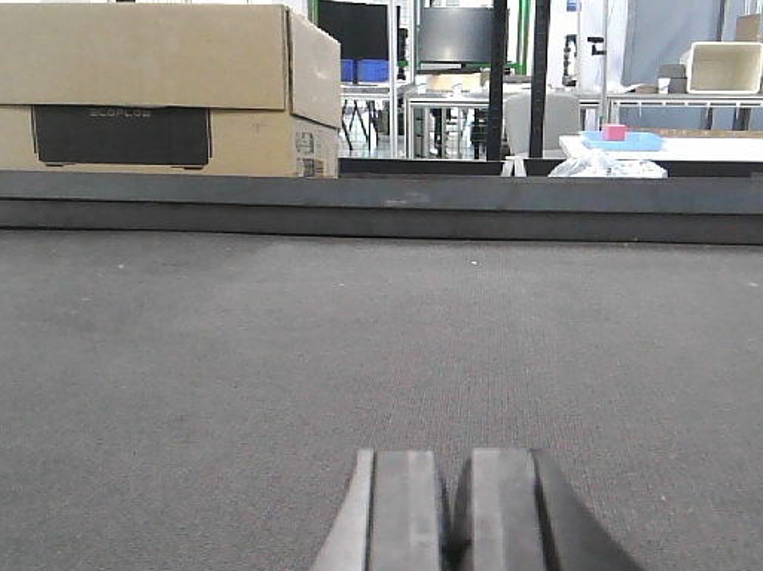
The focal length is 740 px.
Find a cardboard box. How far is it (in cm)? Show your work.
Position in the image: (210, 89)
Endpoints: (155, 171), (158, 5)
Apparent size = sqrt((158 - 155)^2 + (171 - 5)^2) = 166 px
True size: about 20.7 cm
Distance from the camera = focal length * true size / apparent size = 740 * 20.7 / 166 = 92.3 cm
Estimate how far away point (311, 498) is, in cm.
39.9
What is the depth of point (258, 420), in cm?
48.7
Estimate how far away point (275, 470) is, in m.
0.426
